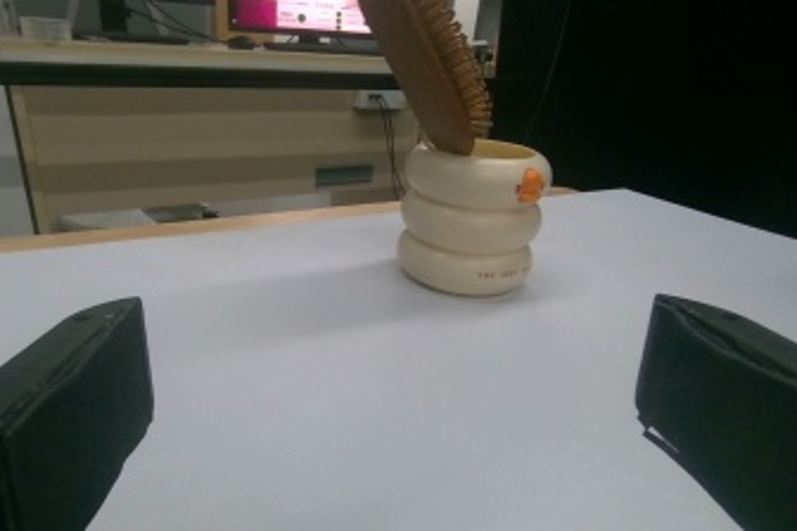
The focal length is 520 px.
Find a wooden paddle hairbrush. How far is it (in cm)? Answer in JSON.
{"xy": [416, 27], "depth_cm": 29.1}
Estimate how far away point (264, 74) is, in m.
1.13
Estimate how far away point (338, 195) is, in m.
1.71
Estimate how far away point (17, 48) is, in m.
1.14
